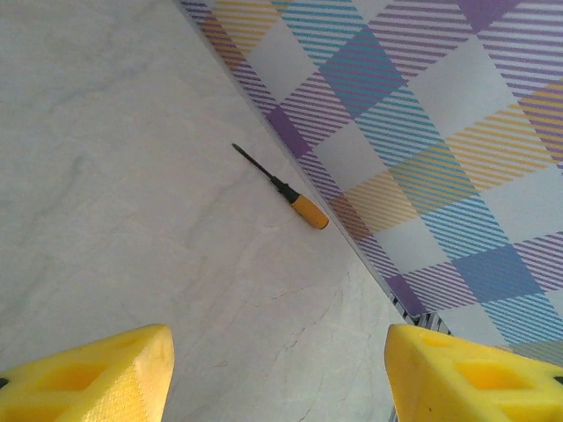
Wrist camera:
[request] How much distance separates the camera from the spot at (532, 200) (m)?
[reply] 0.426 meters
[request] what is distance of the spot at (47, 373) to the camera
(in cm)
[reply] 6.6 centimeters
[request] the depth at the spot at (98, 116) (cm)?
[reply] 33.7 centimeters
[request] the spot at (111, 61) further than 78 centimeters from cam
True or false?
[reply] false
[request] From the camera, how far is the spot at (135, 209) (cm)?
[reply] 32.8 centimeters
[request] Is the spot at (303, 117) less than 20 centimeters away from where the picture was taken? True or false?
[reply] false
